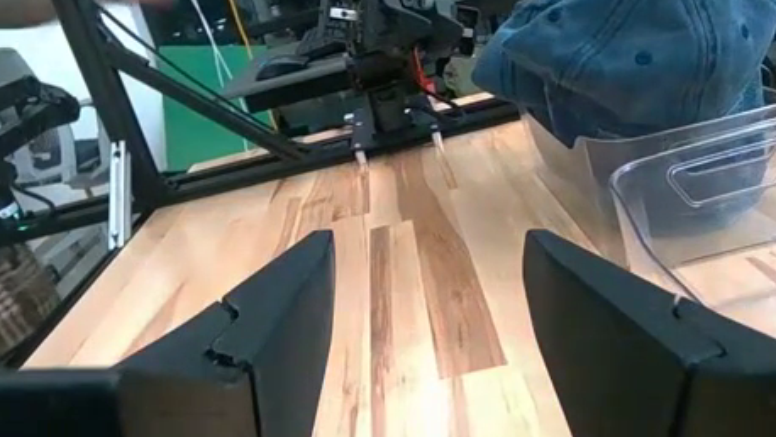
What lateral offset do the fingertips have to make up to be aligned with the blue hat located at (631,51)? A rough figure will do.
145 millimeters to the right
